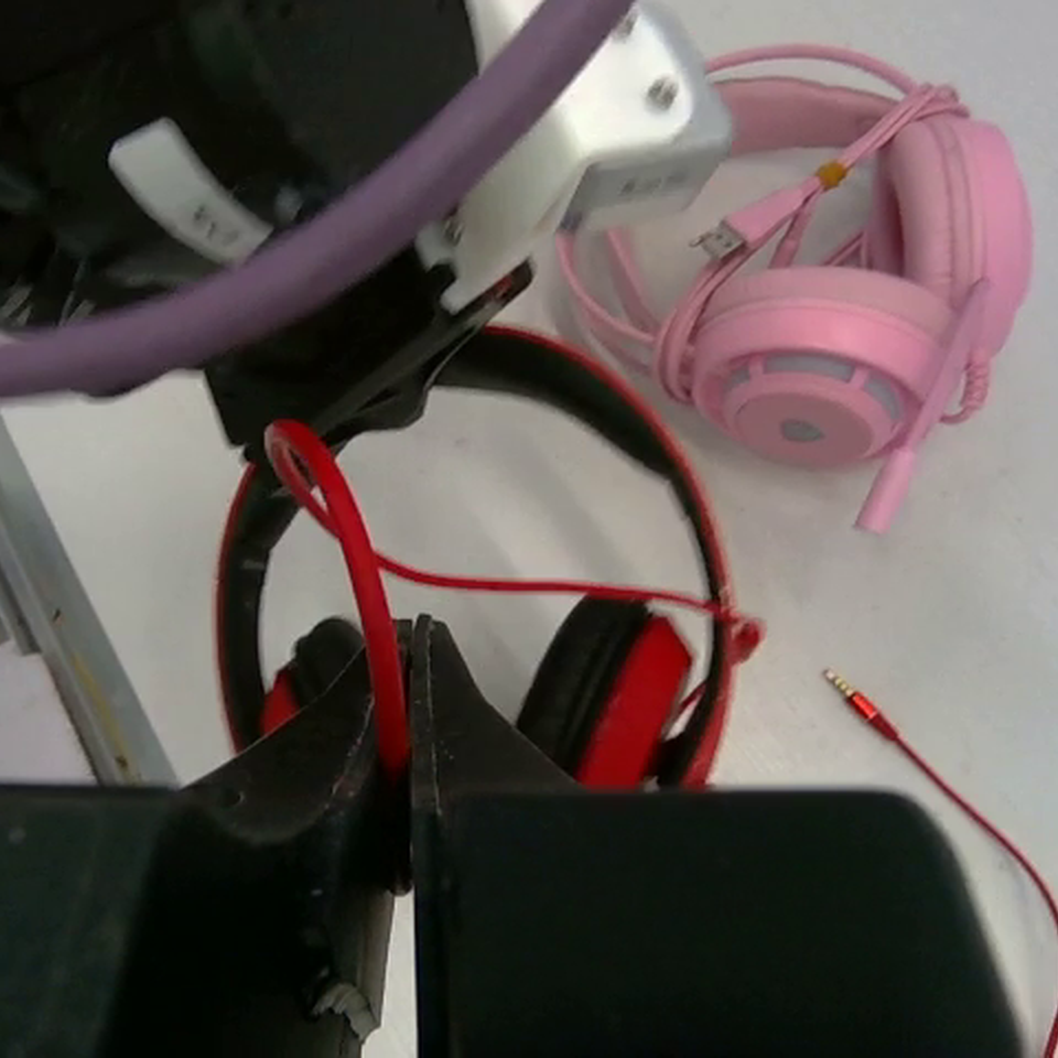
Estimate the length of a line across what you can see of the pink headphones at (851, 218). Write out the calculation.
Physical size ≈ 16.6 cm
Endpoints: (701, 411), (951, 91)
Size in pixels = sqrt((951 - 701)^2 + (411 - 91)^2) = 406 px
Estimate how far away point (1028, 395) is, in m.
0.40
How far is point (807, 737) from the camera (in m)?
0.37
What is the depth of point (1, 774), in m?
0.43
